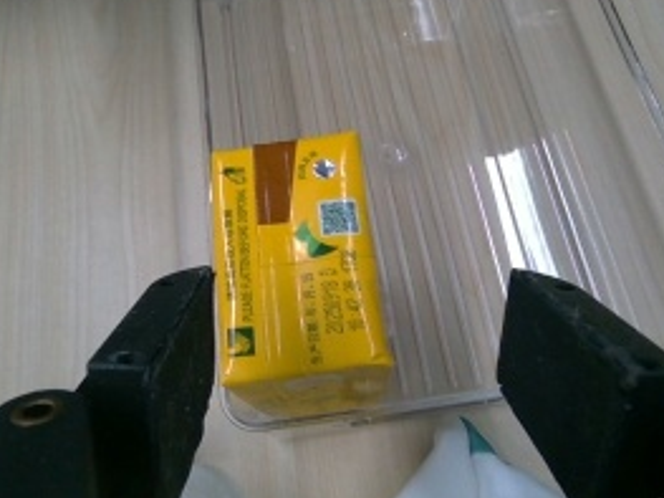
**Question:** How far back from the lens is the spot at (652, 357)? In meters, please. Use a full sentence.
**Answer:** The range from the camera to the spot at (652, 357) is 0.070 m.

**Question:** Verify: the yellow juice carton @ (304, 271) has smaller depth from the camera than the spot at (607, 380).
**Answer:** no

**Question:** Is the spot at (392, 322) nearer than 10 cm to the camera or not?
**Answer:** no

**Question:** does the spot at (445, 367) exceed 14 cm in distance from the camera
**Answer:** yes

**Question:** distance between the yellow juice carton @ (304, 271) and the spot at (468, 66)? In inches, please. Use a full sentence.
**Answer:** A straight line from the yellow juice carton @ (304, 271) to the spot at (468, 66) would be 8.0 in long.

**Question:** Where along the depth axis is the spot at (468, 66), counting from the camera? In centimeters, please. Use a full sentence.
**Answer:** The spot at (468, 66) lies at roughly 29.3 cm from the camera.

